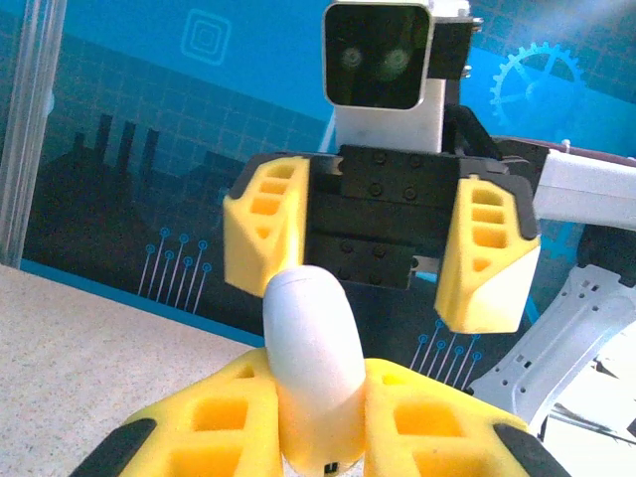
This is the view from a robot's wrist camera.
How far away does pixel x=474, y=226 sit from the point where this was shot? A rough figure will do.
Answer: 130 mm
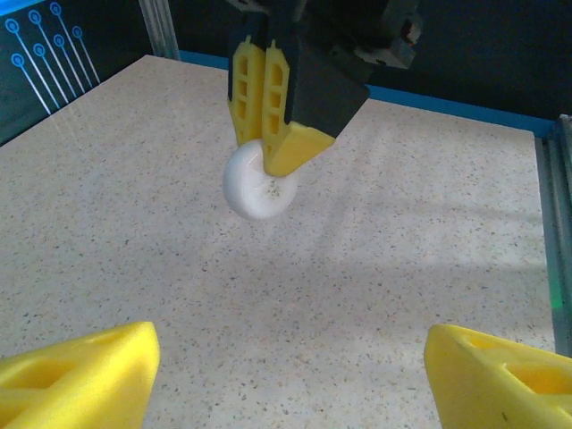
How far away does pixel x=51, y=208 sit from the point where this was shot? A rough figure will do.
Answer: 412 mm
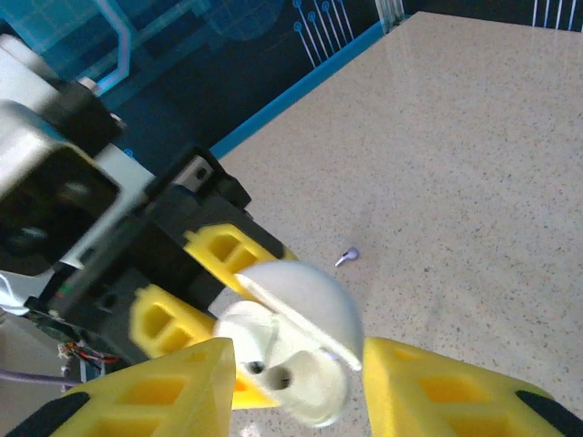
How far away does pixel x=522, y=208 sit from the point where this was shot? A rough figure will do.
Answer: 387 mm
